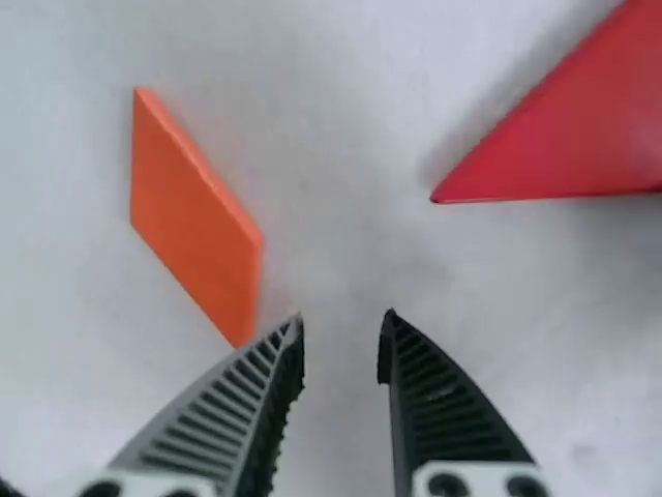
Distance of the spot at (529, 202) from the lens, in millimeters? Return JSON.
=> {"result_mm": 126}
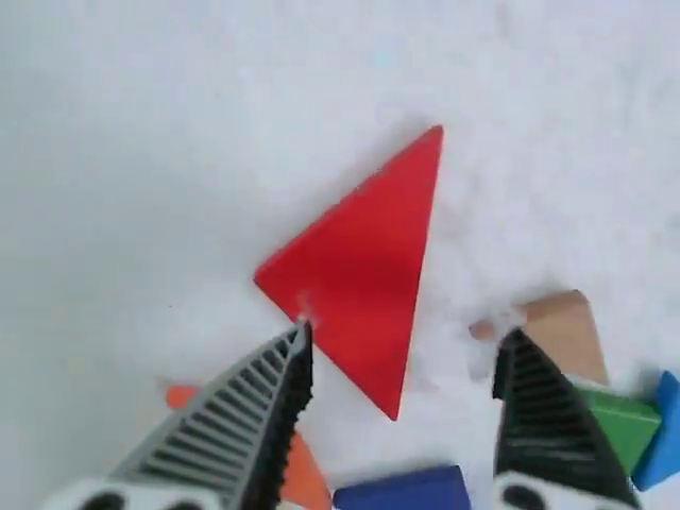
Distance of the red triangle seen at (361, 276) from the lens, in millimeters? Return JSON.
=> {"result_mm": 148}
